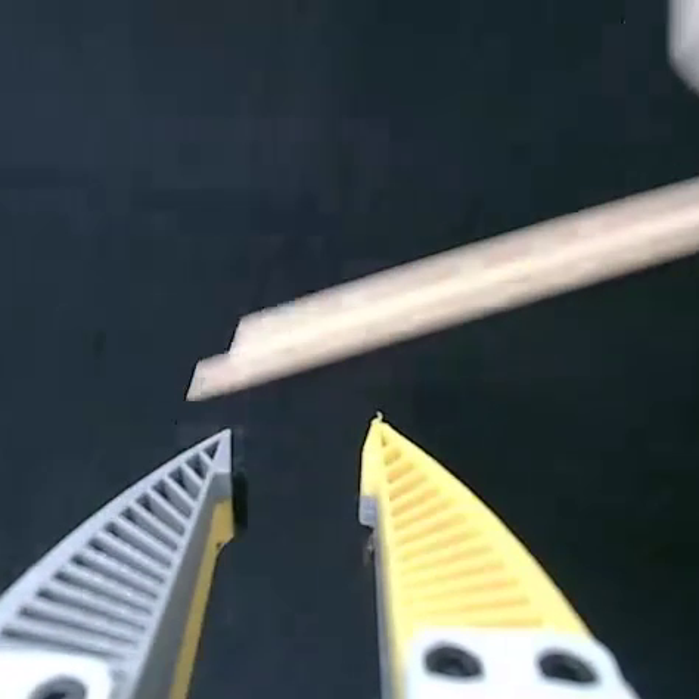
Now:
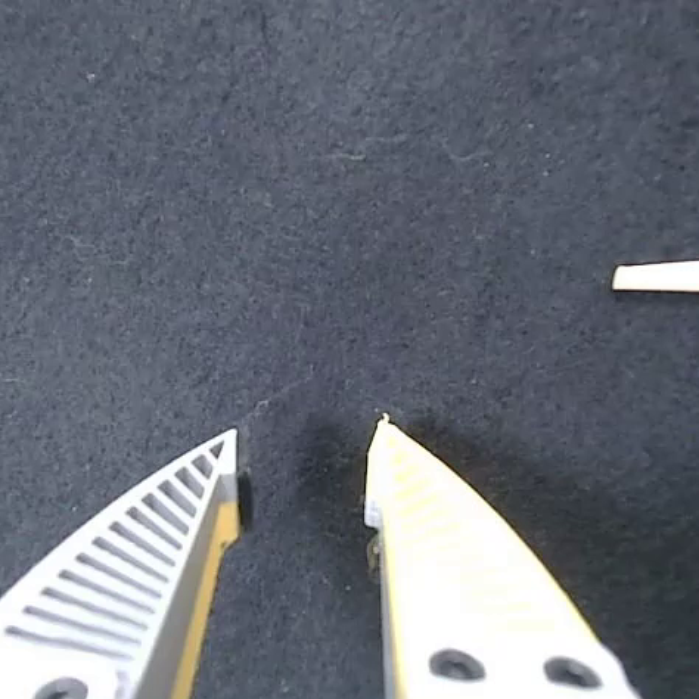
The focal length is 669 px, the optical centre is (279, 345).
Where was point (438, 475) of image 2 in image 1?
on the gripper
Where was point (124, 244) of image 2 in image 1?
out of view
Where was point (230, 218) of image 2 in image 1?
hidden
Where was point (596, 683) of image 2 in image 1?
on the gripper
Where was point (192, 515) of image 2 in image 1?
on the gripper
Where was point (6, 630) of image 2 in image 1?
on the gripper
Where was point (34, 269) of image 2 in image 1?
out of view
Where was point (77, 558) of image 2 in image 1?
on the gripper
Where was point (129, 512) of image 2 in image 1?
on the gripper
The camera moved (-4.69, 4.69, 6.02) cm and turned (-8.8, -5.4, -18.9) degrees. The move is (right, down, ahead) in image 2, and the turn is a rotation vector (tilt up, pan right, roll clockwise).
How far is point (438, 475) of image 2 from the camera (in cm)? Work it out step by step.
In image 1: it moves with the camera, so can't triangulate
Depth by eye ≈ 10.7 cm
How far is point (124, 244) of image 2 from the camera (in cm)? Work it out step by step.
In image 1: out of view, so can't triangulate
Depth by eye ≈ 14.2 cm
